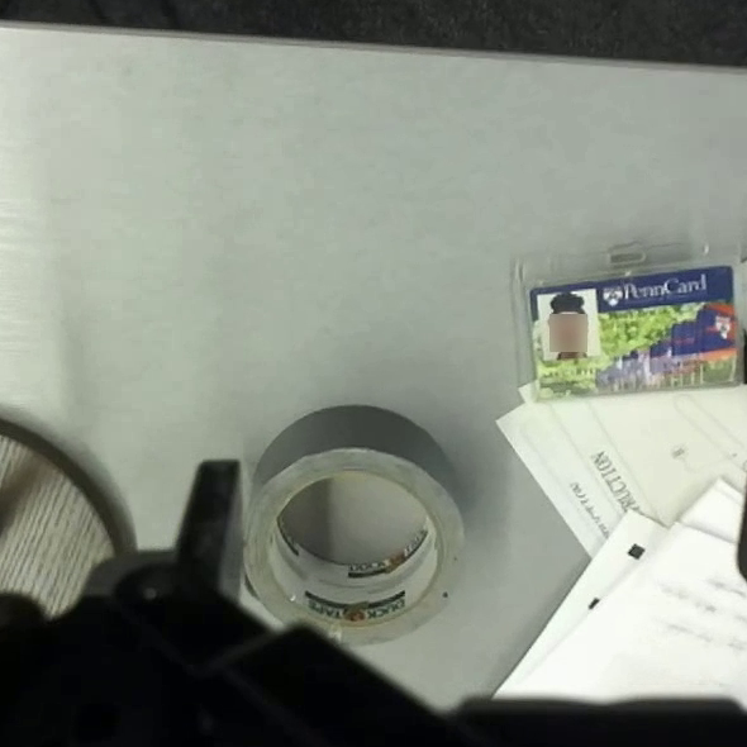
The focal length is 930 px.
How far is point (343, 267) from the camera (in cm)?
42.8
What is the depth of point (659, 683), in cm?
49.0
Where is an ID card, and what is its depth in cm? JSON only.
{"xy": [633, 334], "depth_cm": 42.3}
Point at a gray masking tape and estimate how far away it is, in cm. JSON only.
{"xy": [329, 588], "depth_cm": 46.3}
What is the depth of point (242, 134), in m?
0.410
